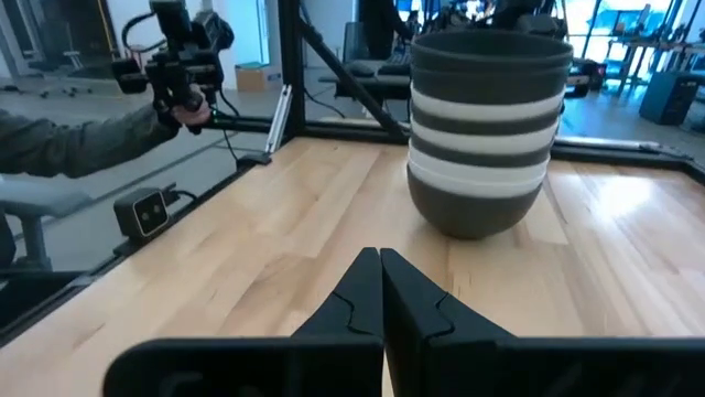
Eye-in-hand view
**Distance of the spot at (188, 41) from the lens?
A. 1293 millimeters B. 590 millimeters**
B

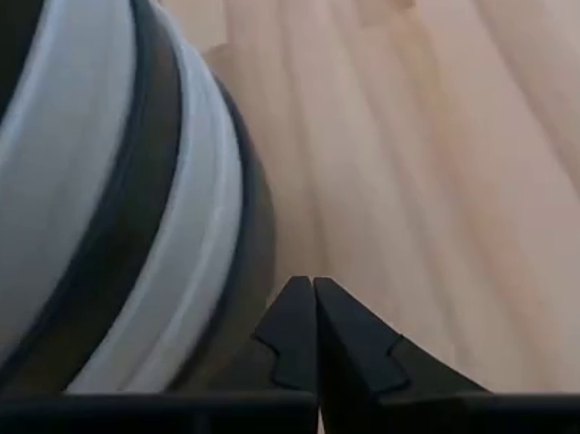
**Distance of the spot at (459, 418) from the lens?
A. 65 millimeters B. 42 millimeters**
B

